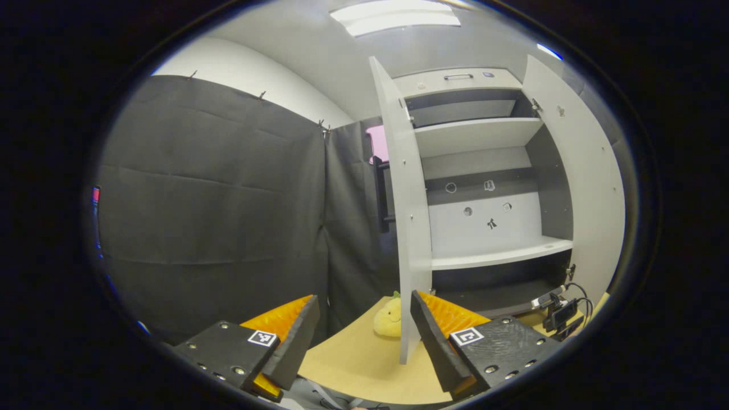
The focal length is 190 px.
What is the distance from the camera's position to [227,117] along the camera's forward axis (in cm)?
70.6

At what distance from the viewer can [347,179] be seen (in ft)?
3.963

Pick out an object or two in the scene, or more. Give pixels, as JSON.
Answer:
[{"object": "shelf", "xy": [496, 255]}]

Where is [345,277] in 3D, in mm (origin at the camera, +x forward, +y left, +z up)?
(1131, 130, -541)

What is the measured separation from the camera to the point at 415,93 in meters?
0.519

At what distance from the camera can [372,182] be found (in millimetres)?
1144

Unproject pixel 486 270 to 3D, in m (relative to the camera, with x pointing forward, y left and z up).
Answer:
(0.568, -0.484, -0.289)

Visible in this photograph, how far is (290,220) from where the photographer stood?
1035mm

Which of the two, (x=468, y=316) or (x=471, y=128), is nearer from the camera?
(x=468, y=316)

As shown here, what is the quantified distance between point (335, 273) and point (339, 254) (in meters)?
0.166

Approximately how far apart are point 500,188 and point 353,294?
3.649 ft

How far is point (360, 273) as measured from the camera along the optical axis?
1104 mm

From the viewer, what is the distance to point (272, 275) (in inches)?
33.84

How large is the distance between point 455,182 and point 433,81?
1.549ft

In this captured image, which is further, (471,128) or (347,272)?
(347,272)

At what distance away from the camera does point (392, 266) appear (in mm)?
1038

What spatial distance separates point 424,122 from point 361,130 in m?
0.601

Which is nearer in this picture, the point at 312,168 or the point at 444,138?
the point at 444,138
